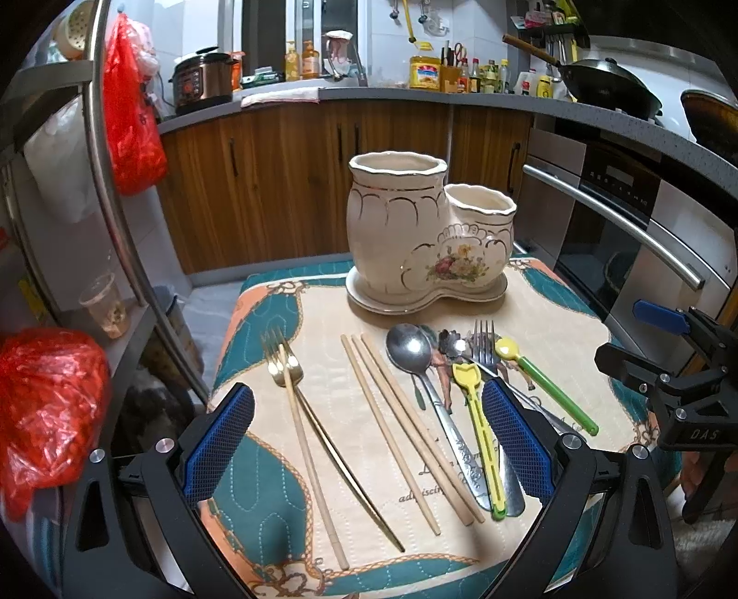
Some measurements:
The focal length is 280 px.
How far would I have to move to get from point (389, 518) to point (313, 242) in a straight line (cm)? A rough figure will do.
113
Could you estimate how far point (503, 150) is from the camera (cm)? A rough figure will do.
66
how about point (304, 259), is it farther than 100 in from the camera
No.
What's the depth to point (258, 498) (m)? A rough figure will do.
0.15
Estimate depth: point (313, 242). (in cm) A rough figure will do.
117
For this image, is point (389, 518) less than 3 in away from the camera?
No.
